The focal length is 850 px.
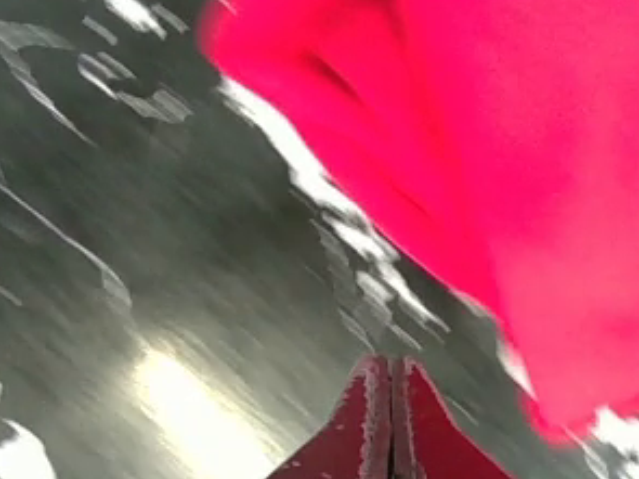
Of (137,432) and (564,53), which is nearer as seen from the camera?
(564,53)

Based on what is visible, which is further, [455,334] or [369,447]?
[455,334]

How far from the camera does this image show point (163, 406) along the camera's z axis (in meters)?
0.229

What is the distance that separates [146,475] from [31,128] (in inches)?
3.77

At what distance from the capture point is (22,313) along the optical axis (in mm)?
230

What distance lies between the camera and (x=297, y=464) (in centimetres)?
9.7

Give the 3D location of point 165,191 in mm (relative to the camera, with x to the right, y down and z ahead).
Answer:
(-39, -12, 221)

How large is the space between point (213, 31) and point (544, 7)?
82mm

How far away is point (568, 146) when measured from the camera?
0.180 meters

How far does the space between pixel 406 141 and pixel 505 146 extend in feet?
0.077

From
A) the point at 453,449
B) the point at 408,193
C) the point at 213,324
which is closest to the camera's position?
the point at 453,449

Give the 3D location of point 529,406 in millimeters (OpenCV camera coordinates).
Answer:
(56, 44, 219)

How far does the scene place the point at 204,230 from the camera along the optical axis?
0.222 m

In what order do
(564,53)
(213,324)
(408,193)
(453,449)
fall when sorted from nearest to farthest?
(453,449), (564,53), (408,193), (213,324)

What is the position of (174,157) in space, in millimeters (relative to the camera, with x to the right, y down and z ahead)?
(-36, -21, 220)

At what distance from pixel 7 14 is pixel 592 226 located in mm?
151

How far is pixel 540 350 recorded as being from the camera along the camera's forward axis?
0.189 metres

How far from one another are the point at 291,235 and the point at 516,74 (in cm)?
7.2

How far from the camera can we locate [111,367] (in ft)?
0.752

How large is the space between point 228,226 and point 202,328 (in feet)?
0.092

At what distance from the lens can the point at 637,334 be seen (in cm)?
18.8

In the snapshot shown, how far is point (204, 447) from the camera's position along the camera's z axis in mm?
230

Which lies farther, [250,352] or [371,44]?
[250,352]
